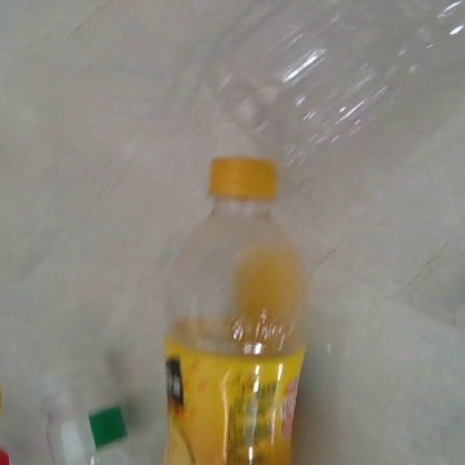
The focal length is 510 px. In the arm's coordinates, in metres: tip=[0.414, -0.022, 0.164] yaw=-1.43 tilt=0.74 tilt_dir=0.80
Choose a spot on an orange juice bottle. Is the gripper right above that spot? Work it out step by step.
Orange juice bottle: pixel (234, 348)
Spot straight below the gripper: (415, 294)
Error right in the picture ≈ -0.060 m
Error up in the picture ≈ -0.018 m
Picture right, in the arm's axes = (cos(yaw), sin(yaw)) = (cos(-1.43), sin(-1.43)) = (0.140, -0.990)
Picture up, in the arm's axes = (-sin(yaw), cos(yaw)) = (0.990, 0.140)
Move = error right × picture right + error up × picture up = -0.060 × (0.140, -0.990) + (-0.018) × (0.990, 0.140) = (-0.026, 0.057) m
New position = tip + move = (0.414, -0.022) + (-0.026, 0.057) = (0.388, 0.035) m
Distance to move = √((-0.026)² + 0.057²) = 0.063 m
Lined up (within 0.02 m)? 0.063 ≥ 0.02, so no
